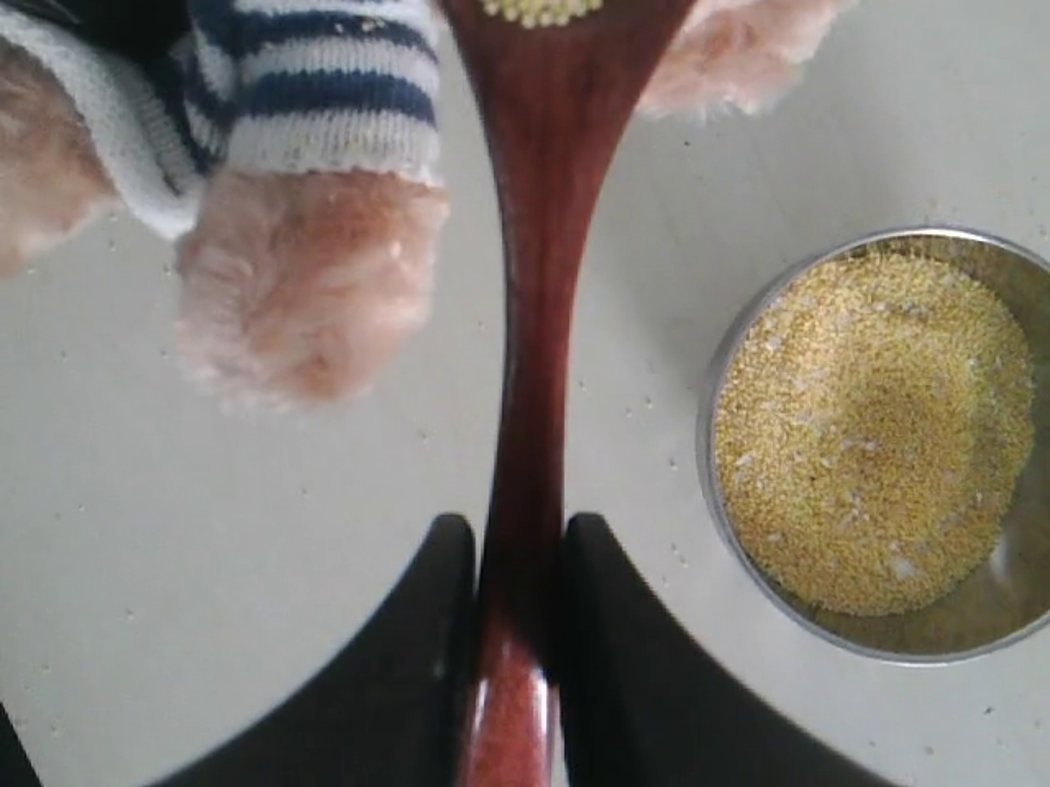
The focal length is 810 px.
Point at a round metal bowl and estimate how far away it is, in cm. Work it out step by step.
Position in the image: (1001, 602)
Edge pixels: (873, 235), (873, 656)
Size in the image = 656 − 235 = 421 px
True size ≈ 13.4 cm
Depth = focal length × true size / size in the image = 810 × 13.4 / 421 = 25.8 cm
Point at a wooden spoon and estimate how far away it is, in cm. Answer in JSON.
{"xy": [555, 89], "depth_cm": 10.1}
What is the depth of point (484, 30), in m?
0.100
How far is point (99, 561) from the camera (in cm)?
31.7
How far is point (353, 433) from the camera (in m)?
0.319
